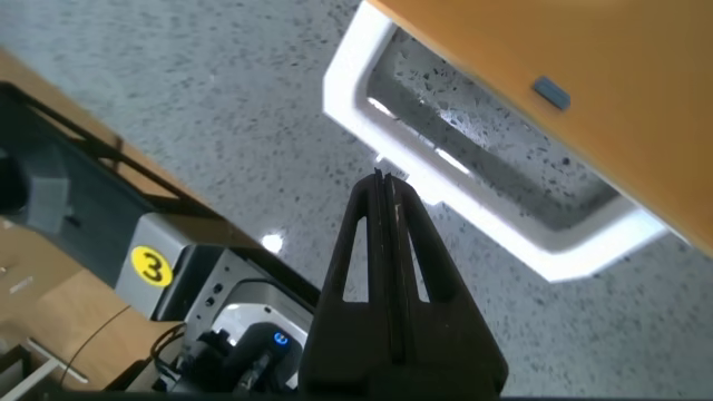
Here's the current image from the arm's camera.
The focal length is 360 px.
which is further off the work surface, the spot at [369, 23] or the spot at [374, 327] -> The spot at [374, 327]
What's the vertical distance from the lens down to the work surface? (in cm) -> 18.3 centimetres
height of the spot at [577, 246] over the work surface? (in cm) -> 3.3 centimetres
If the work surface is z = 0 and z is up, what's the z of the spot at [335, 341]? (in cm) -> 14.0 centimetres
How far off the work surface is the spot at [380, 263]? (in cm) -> 11.7 centimetres
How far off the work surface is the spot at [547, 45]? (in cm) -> 2.1 centimetres
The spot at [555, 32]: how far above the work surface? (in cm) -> 1.7 centimetres
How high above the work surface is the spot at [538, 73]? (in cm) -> 2.9 centimetres
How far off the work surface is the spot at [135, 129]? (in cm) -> 0.0 centimetres
